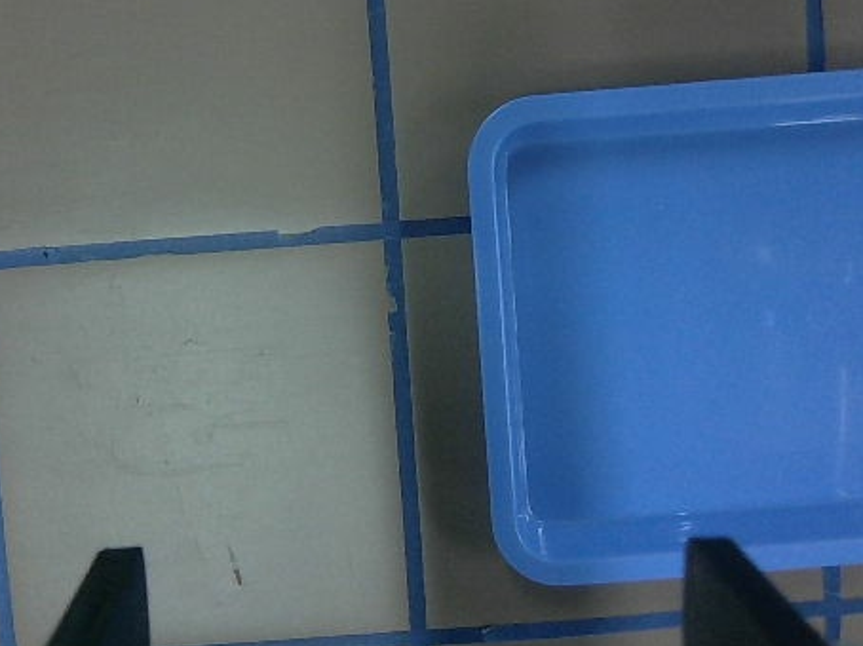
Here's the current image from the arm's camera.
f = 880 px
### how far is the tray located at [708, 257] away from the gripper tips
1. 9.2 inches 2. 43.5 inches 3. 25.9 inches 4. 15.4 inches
4. 15.4 inches

